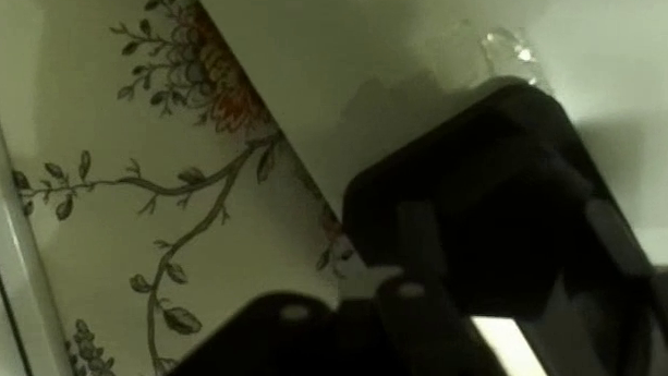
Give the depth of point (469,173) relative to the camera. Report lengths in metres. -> approximately 0.180 metres
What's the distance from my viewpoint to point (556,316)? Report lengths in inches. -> approximately 7.5 inches
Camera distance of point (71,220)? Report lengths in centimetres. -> approximately 21.1 centimetres
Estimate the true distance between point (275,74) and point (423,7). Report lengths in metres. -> approximately 0.041 metres
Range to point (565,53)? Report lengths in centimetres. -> approximately 20.4 centimetres
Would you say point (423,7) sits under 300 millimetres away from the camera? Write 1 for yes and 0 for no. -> 1
